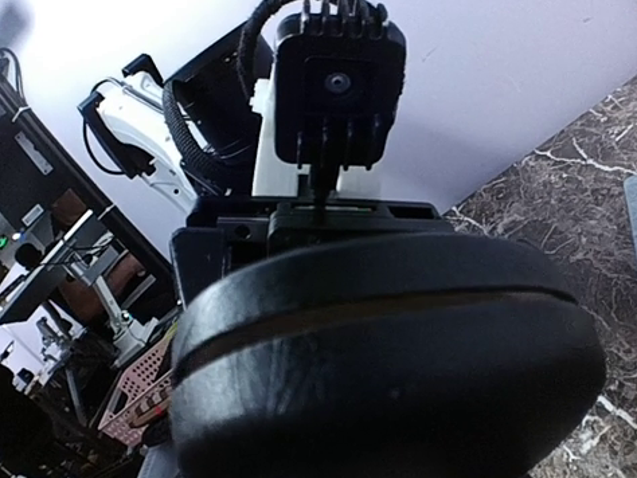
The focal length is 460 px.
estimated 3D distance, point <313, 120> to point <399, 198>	0.645 m
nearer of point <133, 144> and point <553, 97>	Point <133, 144>
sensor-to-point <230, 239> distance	0.164 m
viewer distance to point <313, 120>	0.134 m
